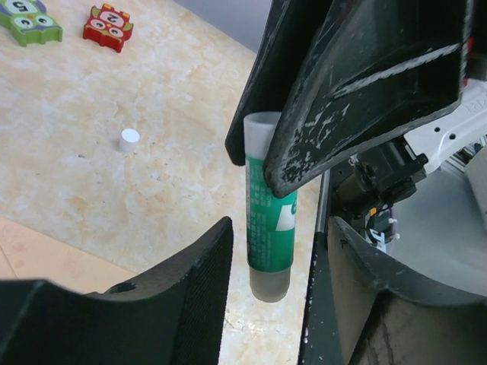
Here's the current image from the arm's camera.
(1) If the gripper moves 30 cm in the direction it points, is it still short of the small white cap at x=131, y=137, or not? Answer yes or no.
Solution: No
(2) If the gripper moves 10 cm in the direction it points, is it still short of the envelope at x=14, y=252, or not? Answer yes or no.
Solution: No
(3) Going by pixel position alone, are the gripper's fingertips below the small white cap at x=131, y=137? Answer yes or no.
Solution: Yes
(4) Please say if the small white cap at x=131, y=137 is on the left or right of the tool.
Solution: left
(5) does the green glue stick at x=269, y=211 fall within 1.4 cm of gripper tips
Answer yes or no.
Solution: No
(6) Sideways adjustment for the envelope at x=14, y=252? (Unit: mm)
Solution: left: 228
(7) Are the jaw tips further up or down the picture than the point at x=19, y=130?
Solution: Down
